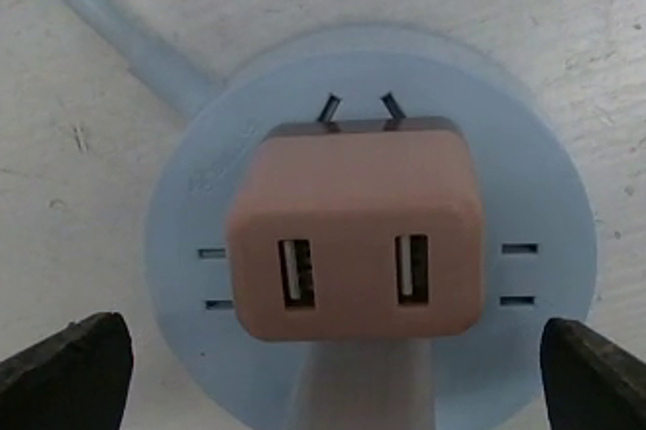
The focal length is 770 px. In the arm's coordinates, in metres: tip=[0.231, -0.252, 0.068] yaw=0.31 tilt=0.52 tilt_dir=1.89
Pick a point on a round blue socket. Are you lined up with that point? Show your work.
Round blue socket: pixel (538, 216)
Where the gripper would land: (342, 240)
Gap right in the image ≈ 0.043 m
Gap up in the image ≈ 0.017 m
Image right, in the arm's axes = (cos(yaw), sin(yaw)) = (cos(0.31), sin(0.31)) = (0.952, 0.305)
Image up, in the arm's axes = (-sin(yaw), cos(yaw)) = (-0.305, 0.952)
Move = gap right × image right + gap up × image up = 0.043 × (0.952, 0.305) + 0.017 × (-0.305, 0.952) = (0.036, 0.029) m
Goal = tip + move = (0.231, -0.252) + (0.036, 0.029) = (0.267, -0.223) m
Length of the move = √(0.036² + 0.029²) = 0.046 m
Lined up (within 0.02 m)? 0.046 ≥ 0.02, so no
